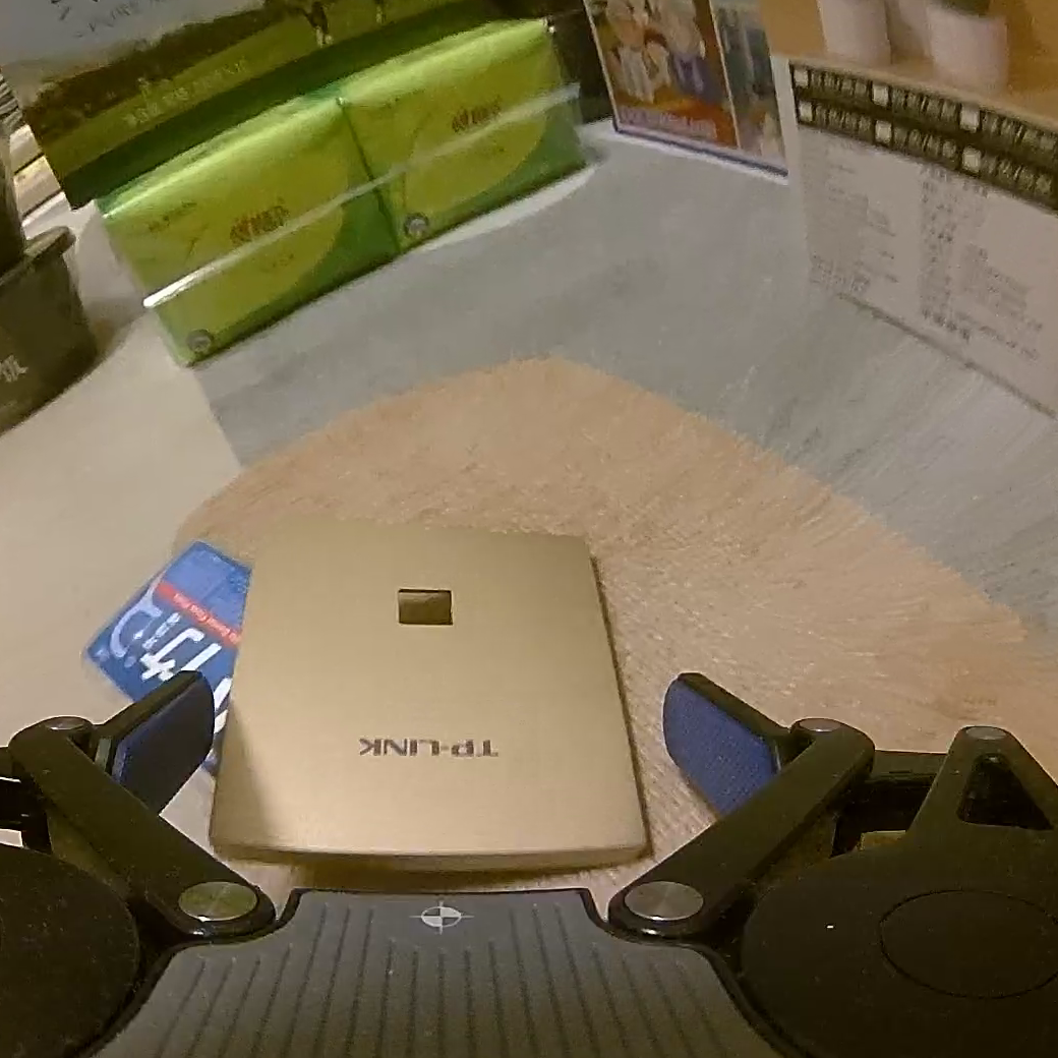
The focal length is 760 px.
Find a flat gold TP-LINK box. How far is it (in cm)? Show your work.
Position in the image: (427, 692)
Edges: (232, 687), (630, 715)
Apparent size = √((630 − 232)² + (715 − 687)²) = 399 px
Real size ≈ 8.6 cm
Depth = focal length × real size ÷ apparent size = 760 × 8.6 ÷ 399 = 16.4 cm
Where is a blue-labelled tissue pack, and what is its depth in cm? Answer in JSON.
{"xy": [178, 636], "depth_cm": 18.6}
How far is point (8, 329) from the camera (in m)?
0.391
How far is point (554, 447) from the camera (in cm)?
24.2
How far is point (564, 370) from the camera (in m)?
0.271
